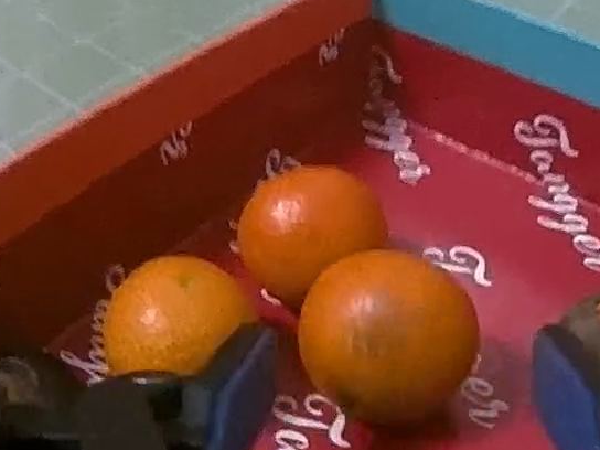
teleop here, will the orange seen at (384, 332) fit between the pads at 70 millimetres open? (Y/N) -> Y
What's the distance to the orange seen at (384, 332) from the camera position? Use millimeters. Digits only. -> 182
